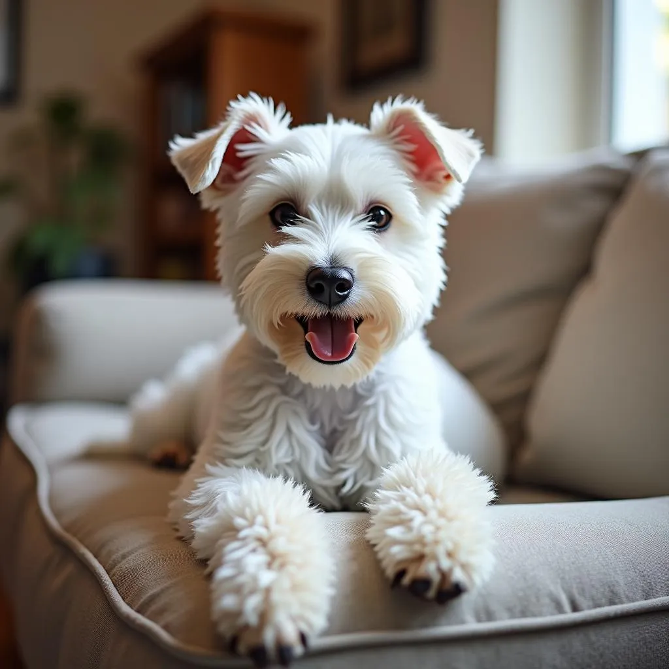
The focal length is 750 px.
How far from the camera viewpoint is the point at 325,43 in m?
3.71

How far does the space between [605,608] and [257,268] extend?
1.93ft

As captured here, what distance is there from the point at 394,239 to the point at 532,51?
1.89 meters

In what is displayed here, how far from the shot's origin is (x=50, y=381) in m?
2.08

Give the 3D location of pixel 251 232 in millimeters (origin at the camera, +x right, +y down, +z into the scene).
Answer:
(-122, -151, 1115)

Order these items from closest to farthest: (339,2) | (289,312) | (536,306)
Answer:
1. (289,312)
2. (536,306)
3. (339,2)

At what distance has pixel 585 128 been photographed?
273cm

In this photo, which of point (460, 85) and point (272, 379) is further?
point (460, 85)

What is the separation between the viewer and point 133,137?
4801 millimetres

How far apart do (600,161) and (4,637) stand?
1943 mm

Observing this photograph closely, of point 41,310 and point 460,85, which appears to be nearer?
point 41,310

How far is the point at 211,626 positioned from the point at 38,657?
1.75 feet

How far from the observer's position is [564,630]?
0.81 m

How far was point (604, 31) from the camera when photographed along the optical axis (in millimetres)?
2654

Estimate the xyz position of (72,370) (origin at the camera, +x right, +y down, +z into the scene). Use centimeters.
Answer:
(-72, 10, 208)

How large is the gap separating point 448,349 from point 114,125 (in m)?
3.66

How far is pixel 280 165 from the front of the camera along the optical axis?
1.05m

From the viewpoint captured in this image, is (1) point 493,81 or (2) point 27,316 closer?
(2) point 27,316

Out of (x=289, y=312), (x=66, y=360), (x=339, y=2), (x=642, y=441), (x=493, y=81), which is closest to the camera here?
(x=289, y=312)

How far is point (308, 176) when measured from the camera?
1050 mm

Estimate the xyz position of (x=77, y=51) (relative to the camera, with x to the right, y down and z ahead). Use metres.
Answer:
(-1.59, -1.74, 4.64)

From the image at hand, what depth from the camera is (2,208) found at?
4.56m

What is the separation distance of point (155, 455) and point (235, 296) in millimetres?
555
